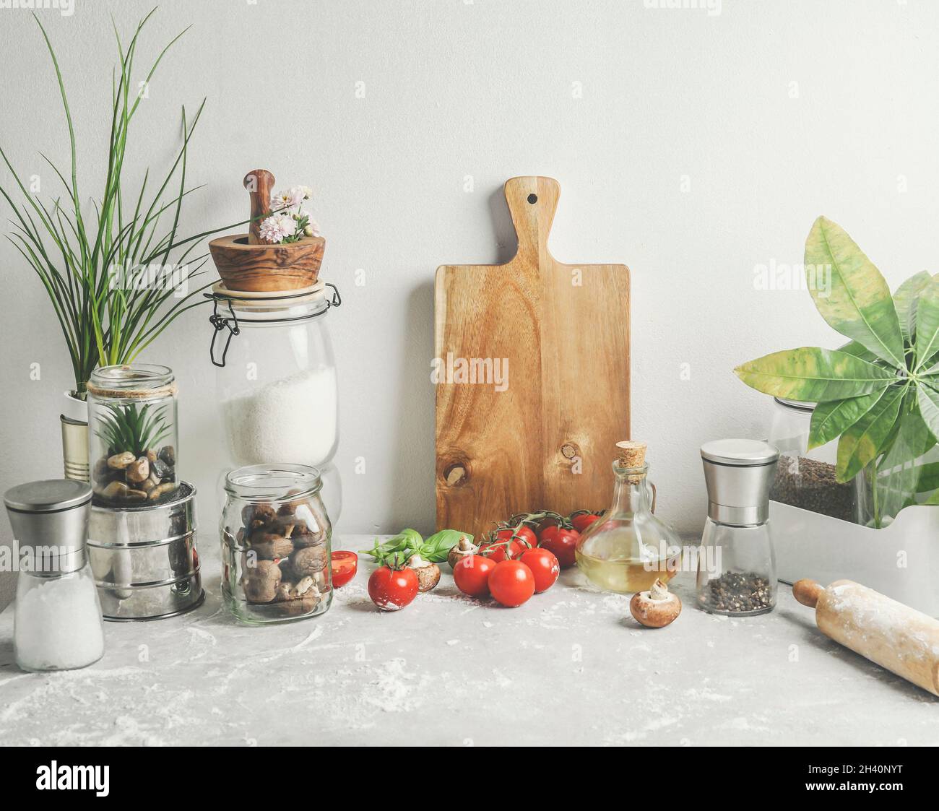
**Question:** Guess how far the pepper grinder at (737, 529) is from the lens.
**Answer:** 112 cm

**Question:** From the camera, how far is the metal sifter tin at (146, 559)?
**Answer:** 112 cm

**Question:** How far back from the lens is the glass oil bottle at (628, 532)?
**Answer:** 116 cm

**Question:** Estimate the camera's range to the metal clamp lid on jar at (264, 312).
**Answer:** 118 cm

**Question:** How much distance separates the camera from the glass jar with flour at (277, 380)?
**Answer:** 119 cm

**Question:** Between the glass jar with mushrooms at (275, 544) and the point at (797, 332), which is further from where the shot was taken?
**Answer:** the point at (797, 332)

**Question:** 63 cm: is the point at (390, 645) farther than that from the camera?
**Answer:** yes

